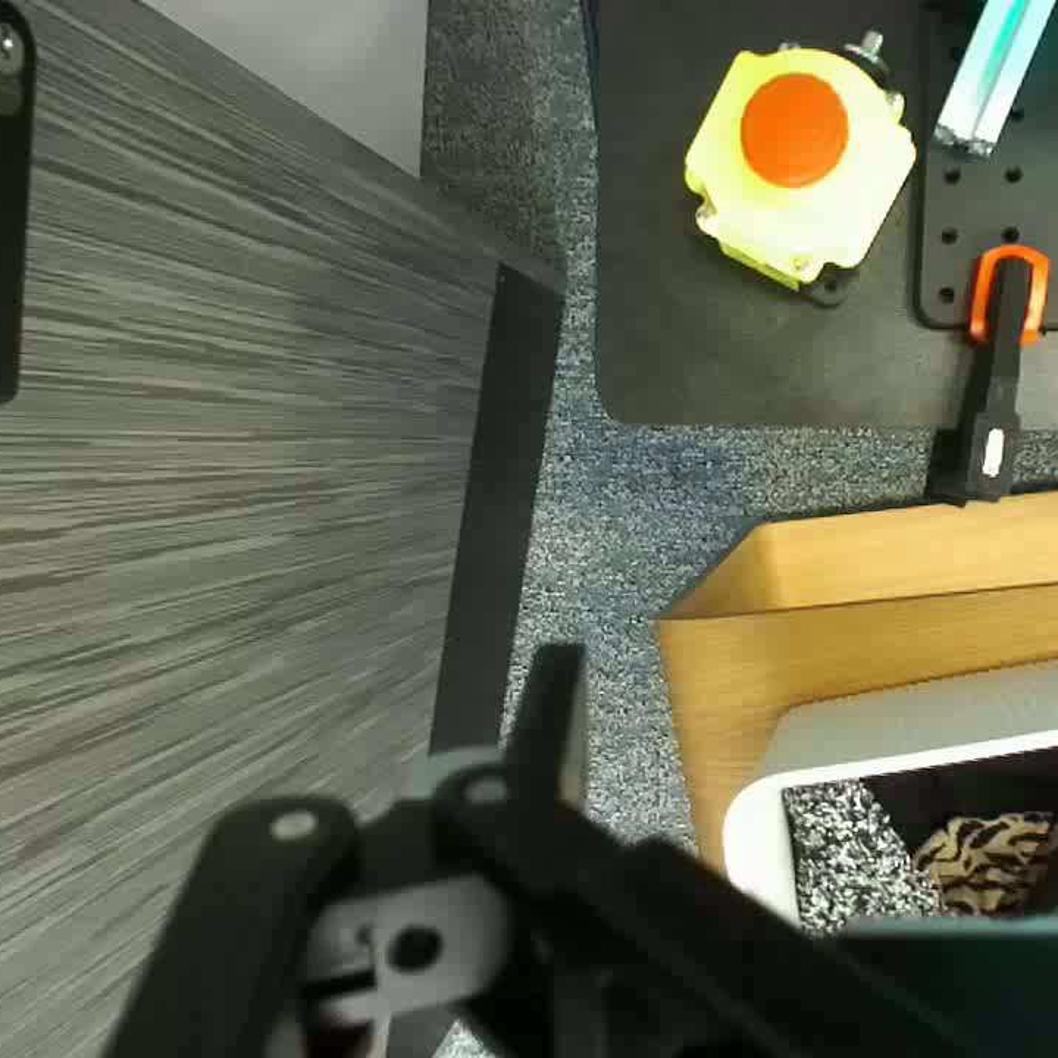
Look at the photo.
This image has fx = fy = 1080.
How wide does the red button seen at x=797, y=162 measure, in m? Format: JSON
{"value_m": 0.045}
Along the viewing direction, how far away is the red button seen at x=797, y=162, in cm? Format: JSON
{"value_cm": 45.5}
